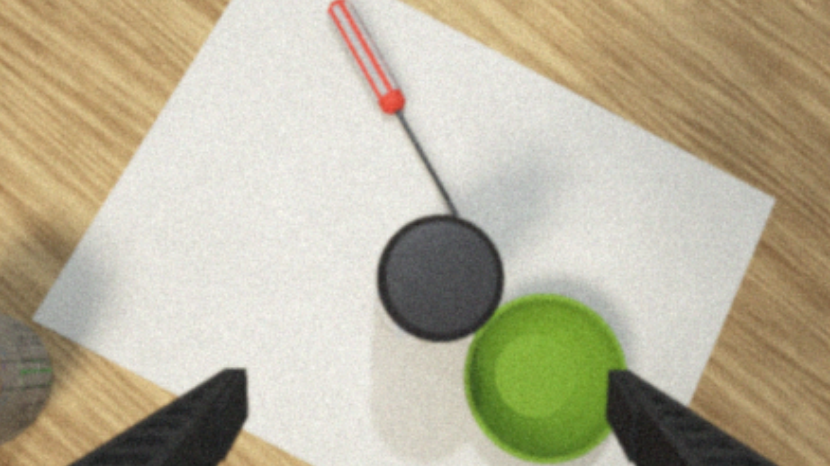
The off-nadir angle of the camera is 10 deg.
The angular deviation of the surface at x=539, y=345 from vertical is 89 deg.
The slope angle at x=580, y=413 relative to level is 49 deg.
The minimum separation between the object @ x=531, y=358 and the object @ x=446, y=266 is 0.8 centimetres.
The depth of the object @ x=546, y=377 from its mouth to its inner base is 2.7 centimetres.
